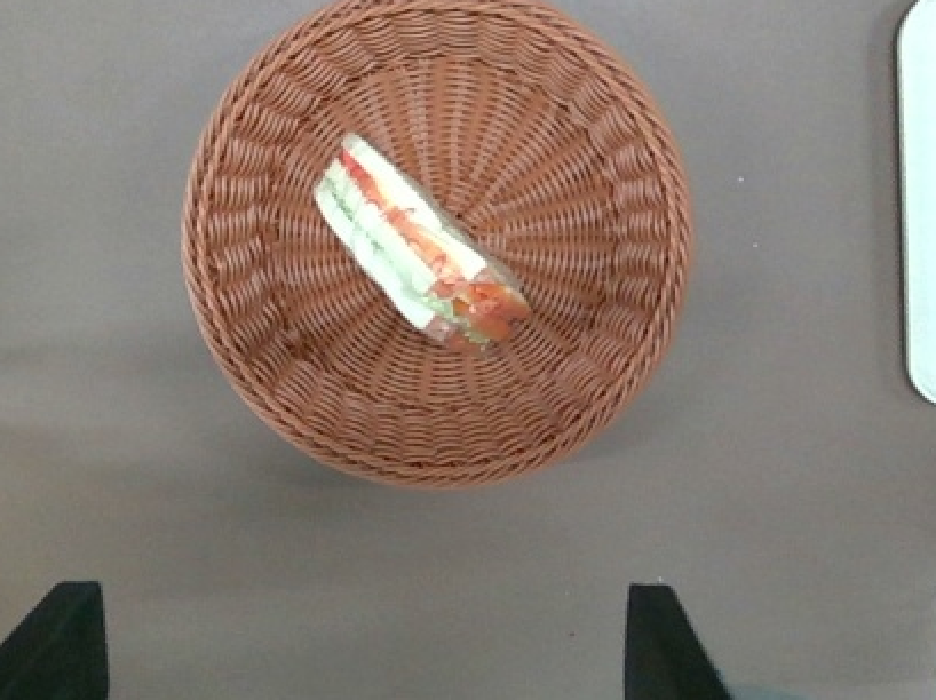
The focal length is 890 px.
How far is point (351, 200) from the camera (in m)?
0.514
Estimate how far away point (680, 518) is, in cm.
60.6
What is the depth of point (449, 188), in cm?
55.0
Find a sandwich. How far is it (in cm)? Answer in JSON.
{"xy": [419, 243], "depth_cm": 46.4}
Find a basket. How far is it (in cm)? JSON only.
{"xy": [273, 209], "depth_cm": 55.4}
